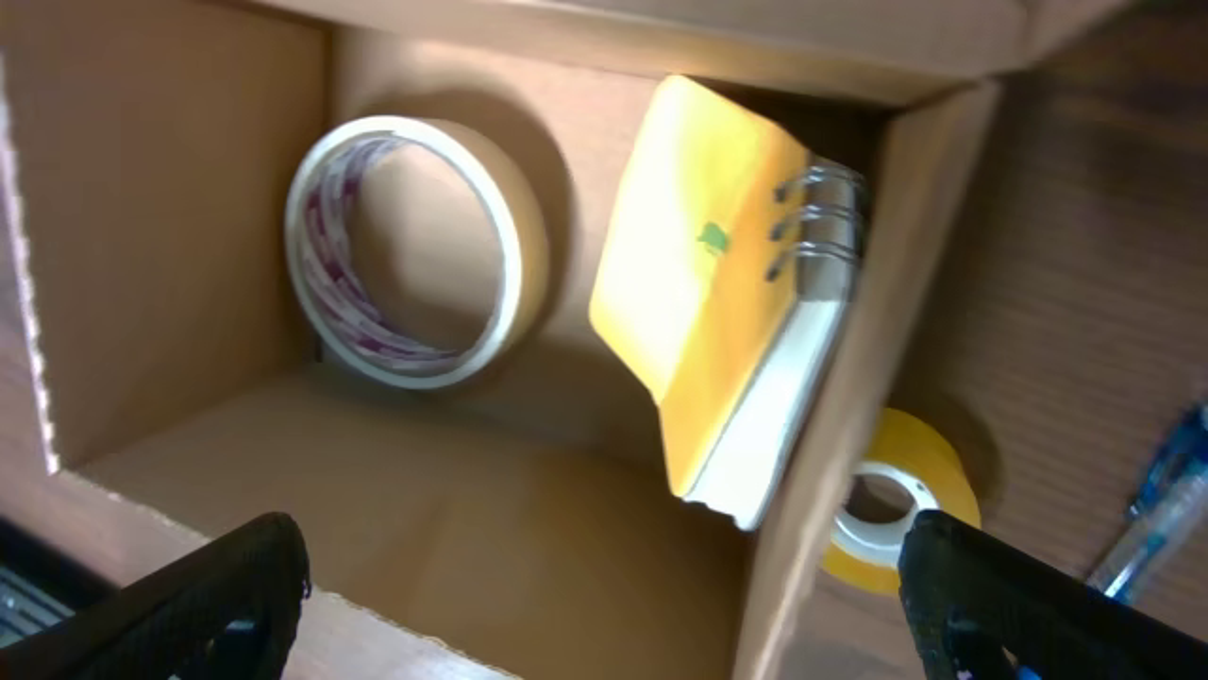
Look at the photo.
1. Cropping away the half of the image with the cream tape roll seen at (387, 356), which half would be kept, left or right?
Right
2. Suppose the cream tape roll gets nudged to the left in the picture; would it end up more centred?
No
